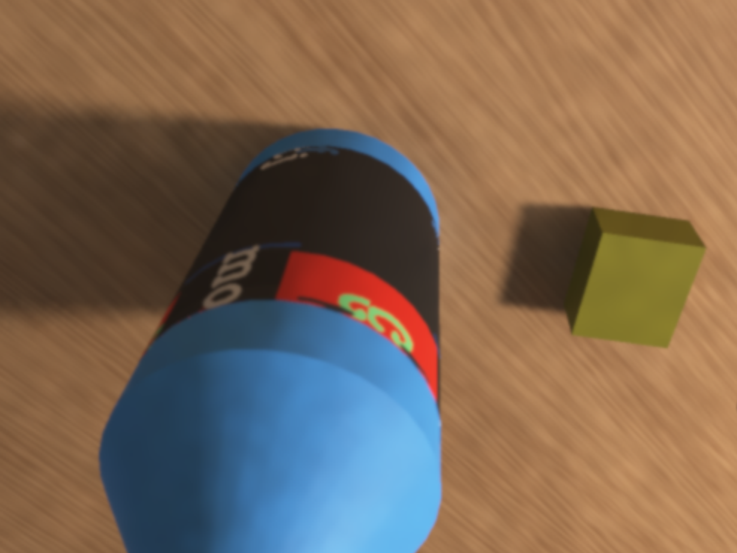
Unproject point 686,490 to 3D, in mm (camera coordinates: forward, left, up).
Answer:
(307, -129, -87)

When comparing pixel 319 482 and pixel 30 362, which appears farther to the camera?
pixel 30 362

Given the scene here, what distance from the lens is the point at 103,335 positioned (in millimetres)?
288

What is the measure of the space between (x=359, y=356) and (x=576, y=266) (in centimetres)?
13.1

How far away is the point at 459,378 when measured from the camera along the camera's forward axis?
286 millimetres

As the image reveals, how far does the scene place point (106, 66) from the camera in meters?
0.234

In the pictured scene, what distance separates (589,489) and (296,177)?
18.8cm

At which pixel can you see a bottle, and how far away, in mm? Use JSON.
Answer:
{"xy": [289, 392], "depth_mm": 137}

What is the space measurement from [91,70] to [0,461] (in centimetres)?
17.8

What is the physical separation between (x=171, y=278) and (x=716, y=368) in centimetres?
19.9

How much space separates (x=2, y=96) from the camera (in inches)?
9.52

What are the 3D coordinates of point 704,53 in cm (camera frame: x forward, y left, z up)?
(21.7, -9.8, 6.5)

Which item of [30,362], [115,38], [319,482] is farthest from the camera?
[30,362]

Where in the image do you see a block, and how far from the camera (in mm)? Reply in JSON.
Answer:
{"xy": [633, 277], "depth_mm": 237}

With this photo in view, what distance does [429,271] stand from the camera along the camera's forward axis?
203 mm

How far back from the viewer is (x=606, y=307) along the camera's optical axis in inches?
9.57

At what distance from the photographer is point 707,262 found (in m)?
0.253

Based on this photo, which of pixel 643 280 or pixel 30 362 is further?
pixel 30 362

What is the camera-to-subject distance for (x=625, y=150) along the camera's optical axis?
0.770 feet
